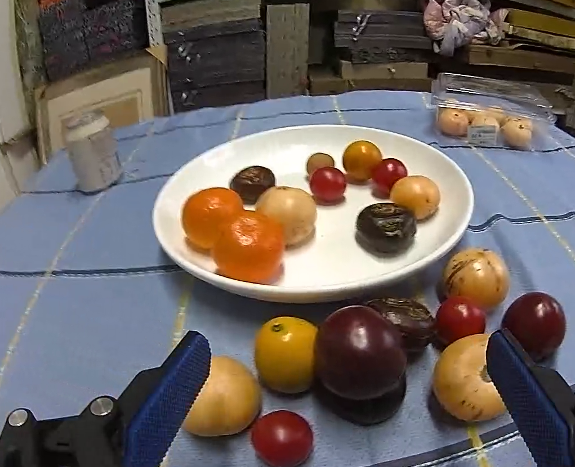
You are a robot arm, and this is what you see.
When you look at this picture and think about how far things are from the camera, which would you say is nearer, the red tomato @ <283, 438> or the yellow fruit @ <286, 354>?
the red tomato
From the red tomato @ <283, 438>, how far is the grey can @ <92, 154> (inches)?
14.7 in
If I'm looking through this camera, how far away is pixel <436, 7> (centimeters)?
105.5 cm
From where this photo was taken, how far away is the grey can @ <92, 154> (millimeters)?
361 mm
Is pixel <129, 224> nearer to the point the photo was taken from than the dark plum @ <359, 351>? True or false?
false
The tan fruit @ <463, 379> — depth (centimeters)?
13.1 cm
